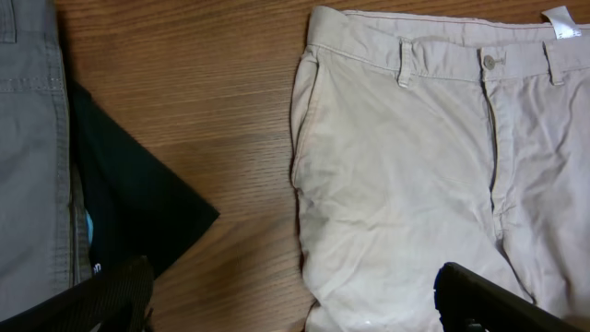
What left/right and up/down correction puts the button dead ahead of the jaws? The end effector points straight at the button after shifting 234 mm right and 30 mm up.
Tell me whether the jaws would still fall short of the button once pushed 760 mm along their axis. no
To get my fingers lined up with the beige fabric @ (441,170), which way and how far do I move sideways? Measured left/right from the fingertips, the beige fabric sits 169 mm right.
What side-to-side motion aligns the claw with the black garment @ (152,216)? The horizontal offset in the image from the tool tip to the black garment @ (152,216) is 145 mm left.
Ignoring left-right and up-down, how far ahead of the fingers along the approach axis is the black garment @ (152,216)? The forward offset of the black garment @ (152,216) from the gripper's fingertips along the tool axis is 178 mm.
how far till the fingertips are even with the beige fabric The along-axis distance from the fingertips to the beige fabric works out to 242 mm.
